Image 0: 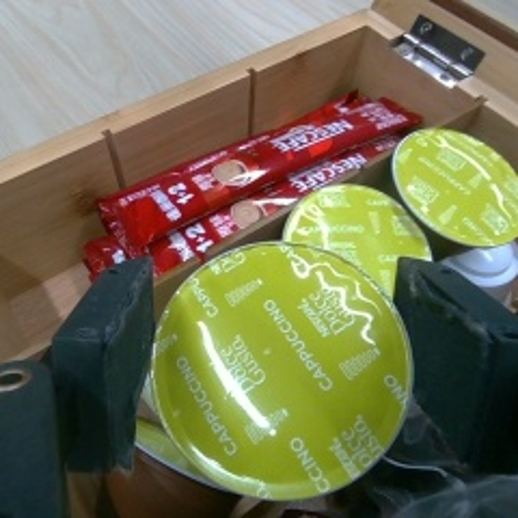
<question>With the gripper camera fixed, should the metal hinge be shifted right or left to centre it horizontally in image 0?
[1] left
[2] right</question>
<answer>[1]</answer>
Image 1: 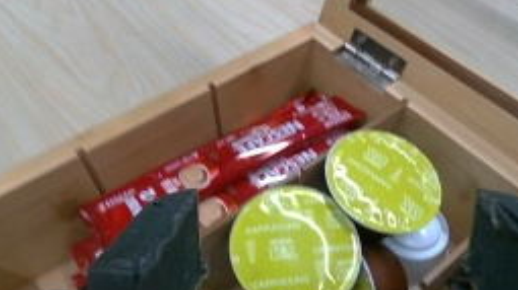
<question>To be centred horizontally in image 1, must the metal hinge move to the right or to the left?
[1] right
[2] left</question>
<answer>[2]</answer>
